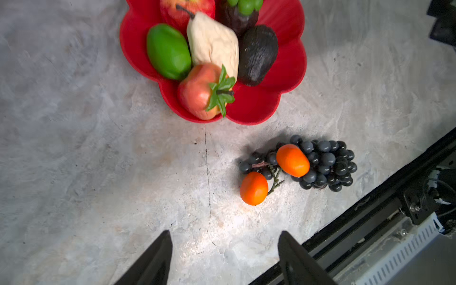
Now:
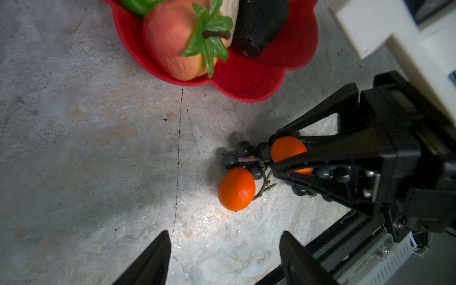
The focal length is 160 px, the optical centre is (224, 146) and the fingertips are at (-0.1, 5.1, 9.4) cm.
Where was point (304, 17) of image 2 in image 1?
[292, 46]
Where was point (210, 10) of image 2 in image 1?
[219, 79]
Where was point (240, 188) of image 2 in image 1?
[256, 187]
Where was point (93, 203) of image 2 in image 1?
[156, 207]
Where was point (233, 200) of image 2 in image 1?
[252, 197]
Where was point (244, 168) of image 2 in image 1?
[258, 172]
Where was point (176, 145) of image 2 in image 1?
[204, 161]
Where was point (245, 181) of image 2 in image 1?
[260, 182]
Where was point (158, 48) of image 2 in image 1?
[189, 106]
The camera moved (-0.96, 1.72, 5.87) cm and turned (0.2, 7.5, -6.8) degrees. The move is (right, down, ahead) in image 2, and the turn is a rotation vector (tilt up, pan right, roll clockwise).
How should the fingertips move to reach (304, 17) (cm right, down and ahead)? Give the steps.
In image 1: (292, 46)
Lens distortion: small
Corrected for the turn = (292, 46) rotated by (-0.2, -7.5, 6.8) degrees = (279, 59)
Parallax in y = 59 - 17 = 42 px
Pixels from centre = 59 - 146 = -87 px
Depth = (focal length × move down - pixels from centre × move ahead) / parallax = (160 × 1.72 - (-87) × 5.87) / 42 = (275.2 - (-510.69)) / 42 = 785.89 / 42 = 18.7 cm
Right of the camera ≈ 9.3 cm
Down from the camera ≈ -14.1 cm
From the fingertips = (right, down, depth) - fingertips = (9.3, -14.1, 18.7) - (-0.1, 5.1, 9.4) = (9.4, -19.2, 9.3) cm
Would closing now pinch that exact spot? no
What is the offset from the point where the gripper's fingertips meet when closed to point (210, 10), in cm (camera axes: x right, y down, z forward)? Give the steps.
In image 1: (219, 79)
Lens distortion: small
Corrected for the turn = (219, 79) rotated by (-0.2, -7.5, 6.8) degrees = (206, 78)
Parallax in y = 78 - 10 = 68 px
Pixels from centre = 78 - 146 = -68 px
Depth = (focal length × move down - pixels from centre × move ahead) / parallax = (160 × 1.72 - (-68) × 5.87) / 68 = (275.2 - (-399.16)) / 68 = 674.36 / 68 = 9.9 cm
Right of the camera ≈ -0.9 cm
Down from the camera ≈ -7.9 cm
From the fingertips = (right, down, depth) - fingertips = (-0.9, -7.9, 9.9) - (-0.1, 5.1, 9.4) = (-0.8, -13.0, 0.5) cm
Would closing now pinch that exact spot? no
